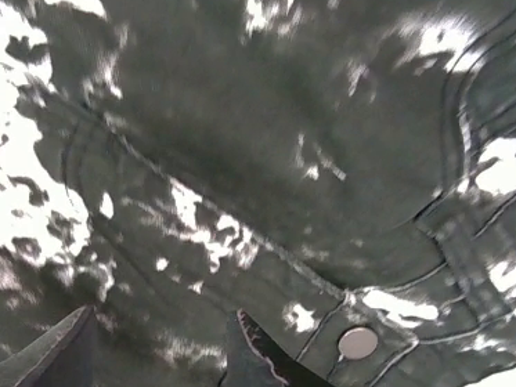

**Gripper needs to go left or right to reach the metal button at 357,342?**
right

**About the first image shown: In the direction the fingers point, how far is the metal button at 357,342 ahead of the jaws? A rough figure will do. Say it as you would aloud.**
two inches

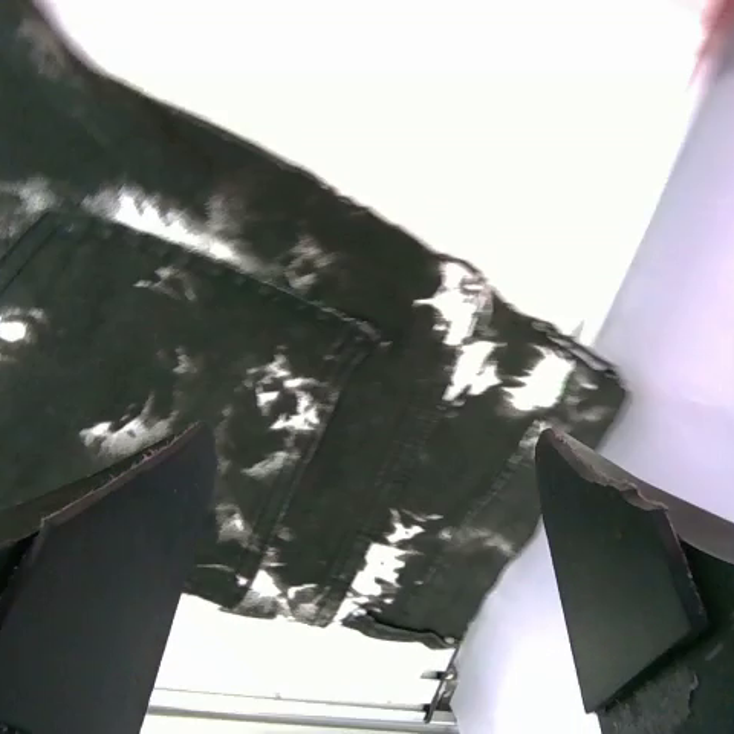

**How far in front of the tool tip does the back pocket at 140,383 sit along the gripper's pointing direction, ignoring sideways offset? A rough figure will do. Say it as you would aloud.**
three inches

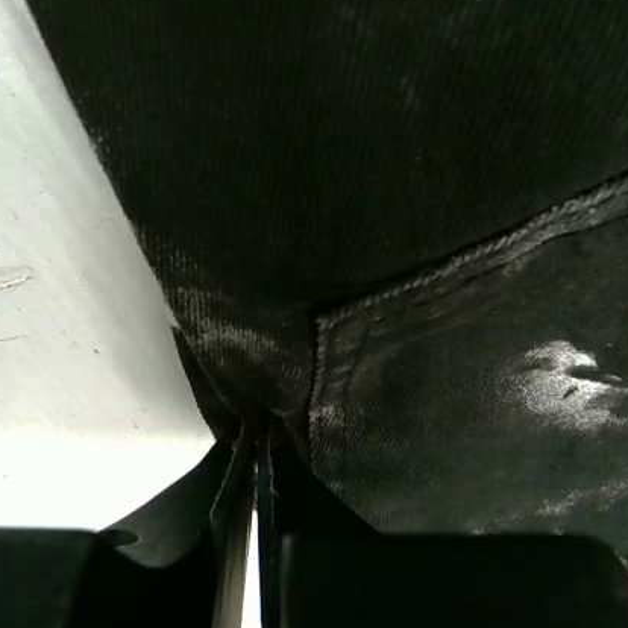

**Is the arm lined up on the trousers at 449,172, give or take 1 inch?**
no

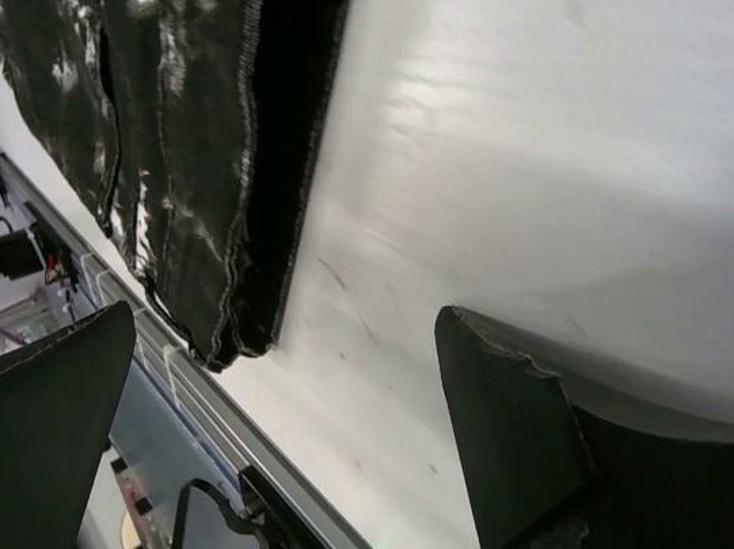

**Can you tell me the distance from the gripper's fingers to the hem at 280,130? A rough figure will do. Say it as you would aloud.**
two inches

